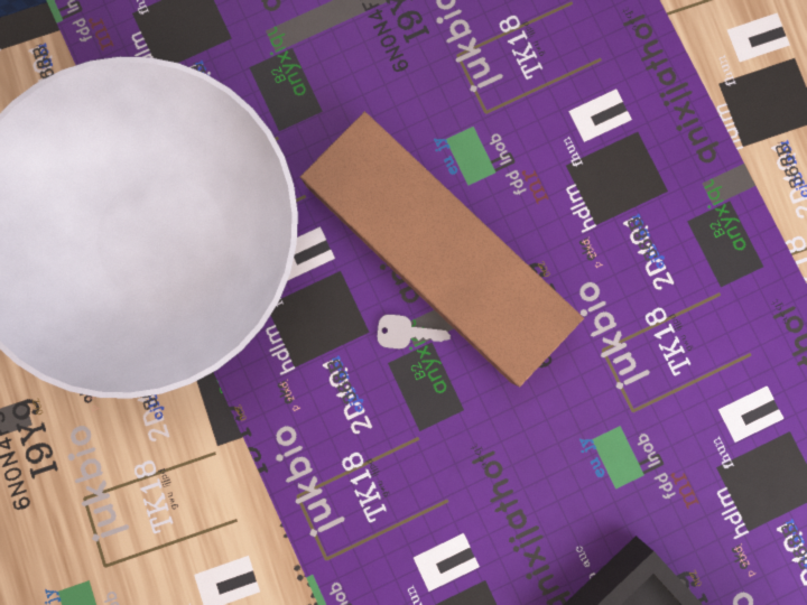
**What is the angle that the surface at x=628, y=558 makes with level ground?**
90 degrees

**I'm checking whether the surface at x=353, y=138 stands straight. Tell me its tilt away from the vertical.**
90 degrees

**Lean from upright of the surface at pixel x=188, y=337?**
50 degrees

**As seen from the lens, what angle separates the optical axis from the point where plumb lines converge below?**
3 degrees

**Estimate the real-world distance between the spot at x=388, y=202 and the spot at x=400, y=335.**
8 cm

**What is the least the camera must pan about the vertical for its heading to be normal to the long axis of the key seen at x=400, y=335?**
6 degrees

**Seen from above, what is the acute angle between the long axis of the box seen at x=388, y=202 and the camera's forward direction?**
47 degrees

